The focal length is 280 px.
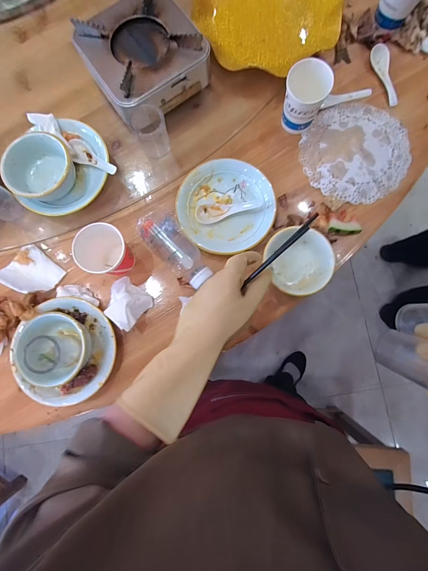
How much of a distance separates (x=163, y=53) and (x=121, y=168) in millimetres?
197

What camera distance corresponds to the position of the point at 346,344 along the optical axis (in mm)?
1184

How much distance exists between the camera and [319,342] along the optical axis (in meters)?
1.19

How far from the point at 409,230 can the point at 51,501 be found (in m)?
1.51

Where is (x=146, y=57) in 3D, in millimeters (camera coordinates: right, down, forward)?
(-112, -380, 458)

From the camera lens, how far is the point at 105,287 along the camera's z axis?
0.49 m

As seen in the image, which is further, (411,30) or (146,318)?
(411,30)

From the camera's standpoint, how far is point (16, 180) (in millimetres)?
456

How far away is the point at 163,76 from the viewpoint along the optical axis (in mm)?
446

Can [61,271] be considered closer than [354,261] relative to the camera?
Yes

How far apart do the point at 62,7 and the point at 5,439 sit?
1.46m

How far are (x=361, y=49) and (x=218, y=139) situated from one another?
0.34 m

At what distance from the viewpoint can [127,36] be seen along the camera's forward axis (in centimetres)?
46.4

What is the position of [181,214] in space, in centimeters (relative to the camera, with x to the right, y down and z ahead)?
(-5.7, -12.5, 48.9)

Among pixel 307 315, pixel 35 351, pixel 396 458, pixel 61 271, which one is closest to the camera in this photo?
pixel 35 351

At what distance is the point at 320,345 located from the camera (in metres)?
1.19

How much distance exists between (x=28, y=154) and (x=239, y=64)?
0.41 meters

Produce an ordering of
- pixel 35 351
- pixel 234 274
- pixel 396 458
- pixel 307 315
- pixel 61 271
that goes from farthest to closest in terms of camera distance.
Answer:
pixel 307 315, pixel 396 458, pixel 61 271, pixel 35 351, pixel 234 274

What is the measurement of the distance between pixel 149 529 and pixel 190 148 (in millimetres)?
543

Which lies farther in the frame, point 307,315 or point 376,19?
point 307,315

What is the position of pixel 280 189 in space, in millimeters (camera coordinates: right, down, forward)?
(122, -177, 512)

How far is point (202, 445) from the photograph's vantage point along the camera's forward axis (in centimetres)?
25.6

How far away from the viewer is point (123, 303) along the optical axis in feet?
1.49
